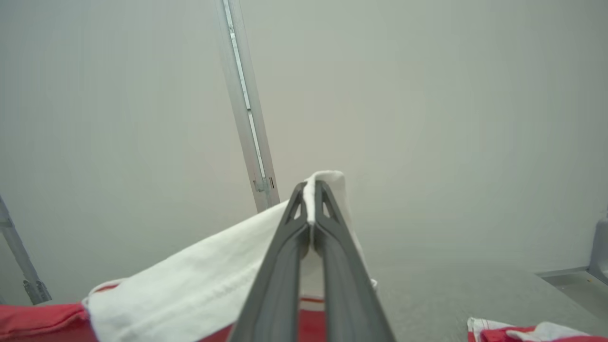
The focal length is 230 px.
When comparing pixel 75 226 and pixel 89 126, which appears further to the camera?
pixel 75 226

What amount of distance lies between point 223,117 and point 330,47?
1.158 ft

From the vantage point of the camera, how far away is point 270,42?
2.040ft

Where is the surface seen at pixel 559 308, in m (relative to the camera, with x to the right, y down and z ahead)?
(0.323, 0.177, 0.274)

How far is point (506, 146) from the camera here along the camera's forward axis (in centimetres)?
61.7

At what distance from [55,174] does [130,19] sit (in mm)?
578

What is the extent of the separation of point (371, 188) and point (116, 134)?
2.621 feet

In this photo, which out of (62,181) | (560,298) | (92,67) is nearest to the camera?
(560,298)

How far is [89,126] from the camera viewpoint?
71.9 cm

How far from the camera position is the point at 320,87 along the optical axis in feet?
2.088

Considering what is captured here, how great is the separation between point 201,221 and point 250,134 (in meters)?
0.328

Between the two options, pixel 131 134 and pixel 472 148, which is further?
pixel 131 134

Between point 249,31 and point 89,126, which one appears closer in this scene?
point 249,31

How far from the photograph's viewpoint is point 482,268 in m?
0.379

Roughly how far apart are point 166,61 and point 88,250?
735 millimetres

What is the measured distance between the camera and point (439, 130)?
0.629 metres

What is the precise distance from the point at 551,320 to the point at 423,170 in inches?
17.21

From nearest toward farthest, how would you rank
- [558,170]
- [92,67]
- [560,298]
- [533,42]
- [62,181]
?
[560,298], [533,42], [558,170], [92,67], [62,181]

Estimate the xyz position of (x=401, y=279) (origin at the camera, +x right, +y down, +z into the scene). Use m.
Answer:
(0.159, 0.180, 0.379)

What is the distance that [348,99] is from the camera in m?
0.637

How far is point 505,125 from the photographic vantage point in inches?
23.78

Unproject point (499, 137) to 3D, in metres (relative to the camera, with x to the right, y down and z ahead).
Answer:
(0.523, -0.086, 0.614)

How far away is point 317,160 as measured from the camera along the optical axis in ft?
2.250
